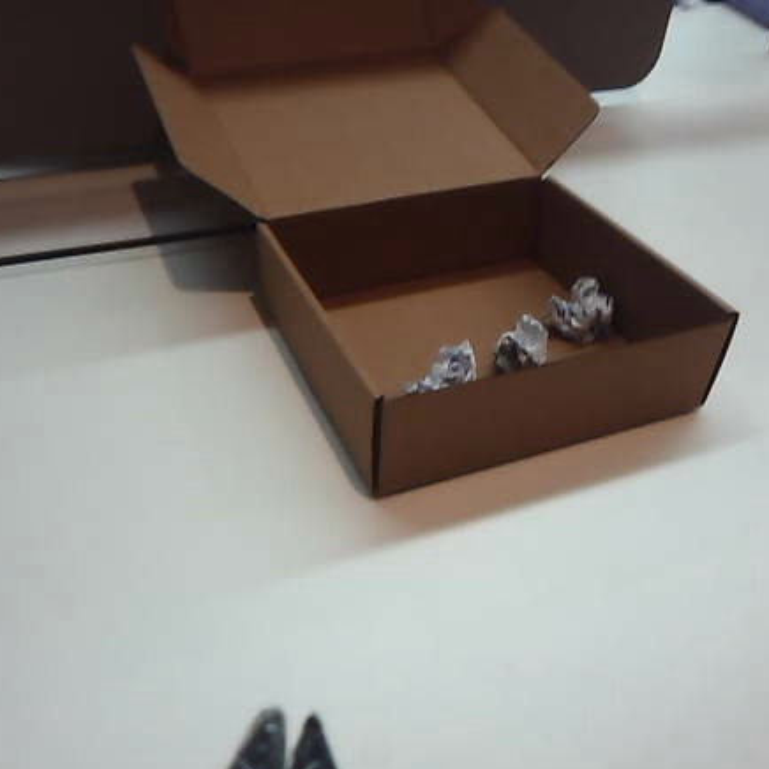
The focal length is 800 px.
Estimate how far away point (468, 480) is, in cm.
41.1
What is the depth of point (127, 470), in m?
0.41
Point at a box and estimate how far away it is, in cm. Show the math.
Pixel: (383, 133)
Edge pixels: (265, 301), (596, 112)
Apparent size = √((596 - 265)² + (301 - 112)²) = 381 px
Actual size ≈ 25.5 cm
Distance from the camera = focal length × actual size / apparent size = 800 × 25.5 / 381 = 53.5 cm
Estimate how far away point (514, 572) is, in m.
0.37
